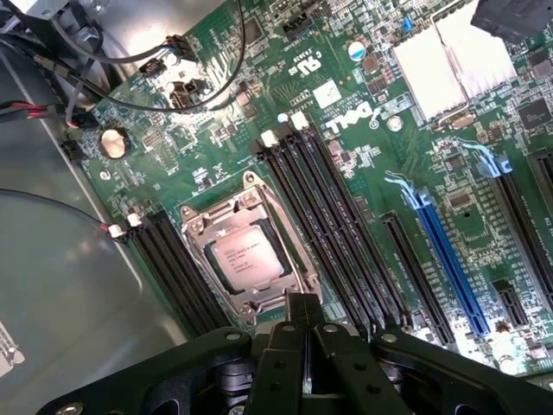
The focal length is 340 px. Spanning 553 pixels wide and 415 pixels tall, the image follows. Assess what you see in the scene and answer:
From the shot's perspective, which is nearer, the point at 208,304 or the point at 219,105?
the point at 219,105

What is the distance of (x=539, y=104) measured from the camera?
168 mm

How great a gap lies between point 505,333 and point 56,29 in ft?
1.12

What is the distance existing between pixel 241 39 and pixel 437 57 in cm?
10.8

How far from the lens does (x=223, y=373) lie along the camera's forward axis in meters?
0.10

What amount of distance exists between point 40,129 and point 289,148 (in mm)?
183

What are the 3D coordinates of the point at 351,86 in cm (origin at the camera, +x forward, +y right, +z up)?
(19.1, 4.2, 7.0)

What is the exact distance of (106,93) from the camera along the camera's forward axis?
0.827 ft

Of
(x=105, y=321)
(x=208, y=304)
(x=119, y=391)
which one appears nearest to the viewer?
(x=119, y=391)

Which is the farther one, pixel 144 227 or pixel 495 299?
pixel 144 227

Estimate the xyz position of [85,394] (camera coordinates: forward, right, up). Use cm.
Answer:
(7.6, -4.3, -4.1)

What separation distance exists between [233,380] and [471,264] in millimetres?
164

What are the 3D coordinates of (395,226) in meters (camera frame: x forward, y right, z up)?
(0.197, 0.069, -0.008)

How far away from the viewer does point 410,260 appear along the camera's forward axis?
200 mm

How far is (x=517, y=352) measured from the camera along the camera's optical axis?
0.21 metres

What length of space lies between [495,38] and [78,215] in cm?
27.3

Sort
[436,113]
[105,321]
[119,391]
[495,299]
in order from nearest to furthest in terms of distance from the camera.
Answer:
[119,391], [436,113], [495,299], [105,321]

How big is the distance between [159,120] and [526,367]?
11.18 inches

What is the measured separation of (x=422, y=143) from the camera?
190 mm

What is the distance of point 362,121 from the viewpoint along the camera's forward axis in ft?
0.64

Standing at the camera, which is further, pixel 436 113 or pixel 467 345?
pixel 467 345

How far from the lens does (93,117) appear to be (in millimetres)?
242

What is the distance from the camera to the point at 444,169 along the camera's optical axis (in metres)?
0.19
